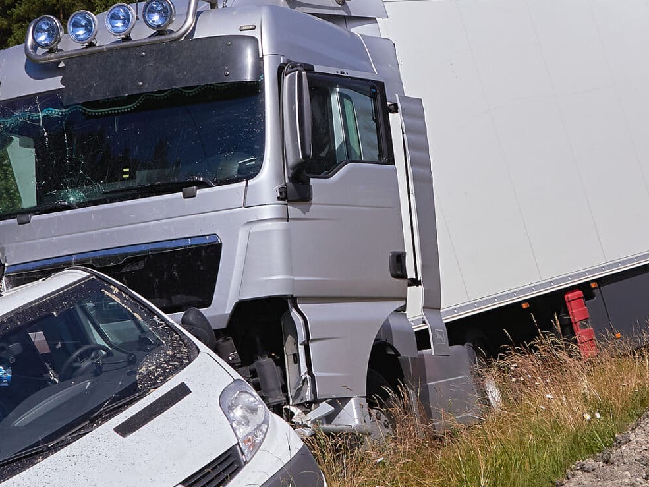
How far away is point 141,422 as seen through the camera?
6.83 meters

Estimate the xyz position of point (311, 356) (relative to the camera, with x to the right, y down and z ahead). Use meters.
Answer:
(-0.07, 0.70, 8.55)

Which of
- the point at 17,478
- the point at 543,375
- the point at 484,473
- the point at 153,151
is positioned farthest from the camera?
the point at 543,375

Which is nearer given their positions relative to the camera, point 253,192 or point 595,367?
point 253,192

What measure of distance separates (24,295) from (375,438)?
240 cm

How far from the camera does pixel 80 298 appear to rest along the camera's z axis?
762 centimetres

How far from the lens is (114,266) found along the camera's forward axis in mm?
8945

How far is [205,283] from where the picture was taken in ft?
28.1

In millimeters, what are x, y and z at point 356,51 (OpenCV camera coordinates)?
(231, -1387, 9834)

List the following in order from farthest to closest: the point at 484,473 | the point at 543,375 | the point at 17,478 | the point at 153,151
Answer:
the point at 543,375
the point at 153,151
the point at 484,473
the point at 17,478

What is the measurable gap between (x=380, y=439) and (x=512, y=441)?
0.84 m

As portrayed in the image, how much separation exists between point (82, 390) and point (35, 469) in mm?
688

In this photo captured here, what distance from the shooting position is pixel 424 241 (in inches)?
396

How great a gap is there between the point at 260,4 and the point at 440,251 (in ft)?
7.96

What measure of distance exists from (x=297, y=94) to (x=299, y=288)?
1.26 metres

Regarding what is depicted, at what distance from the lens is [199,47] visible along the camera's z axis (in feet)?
29.4

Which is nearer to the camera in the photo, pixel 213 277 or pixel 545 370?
pixel 213 277

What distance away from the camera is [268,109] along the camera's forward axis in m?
8.75

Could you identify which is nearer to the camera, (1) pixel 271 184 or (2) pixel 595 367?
(1) pixel 271 184

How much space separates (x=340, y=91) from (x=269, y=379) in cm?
210

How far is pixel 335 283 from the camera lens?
892cm

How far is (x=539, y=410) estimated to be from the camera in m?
9.46

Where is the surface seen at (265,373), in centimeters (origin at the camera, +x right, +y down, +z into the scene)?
(-36, 81, 861)
